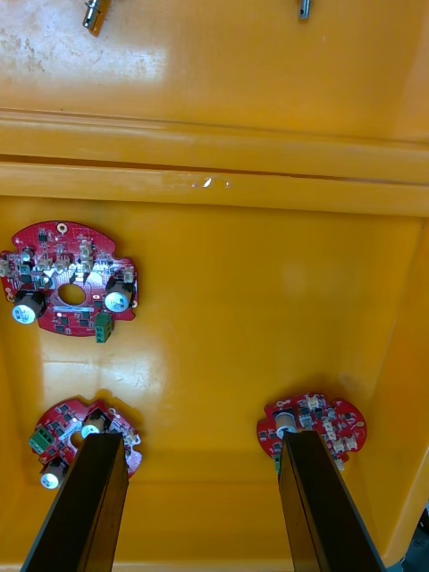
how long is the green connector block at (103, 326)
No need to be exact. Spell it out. two centimetres
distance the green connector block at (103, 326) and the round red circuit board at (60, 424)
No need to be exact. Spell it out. eleven centimetres
